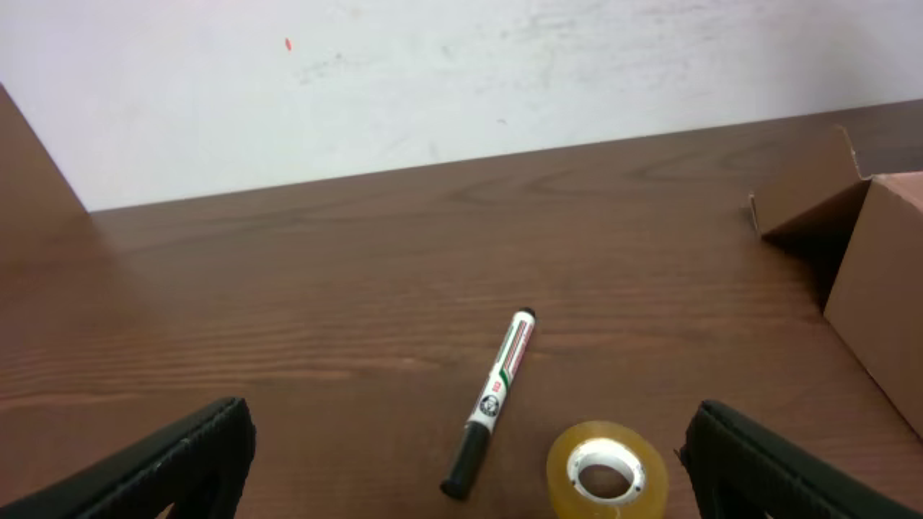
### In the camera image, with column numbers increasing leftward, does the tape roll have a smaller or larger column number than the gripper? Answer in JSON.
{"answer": "smaller"}

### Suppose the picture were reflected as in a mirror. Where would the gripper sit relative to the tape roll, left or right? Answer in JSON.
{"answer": "right"}

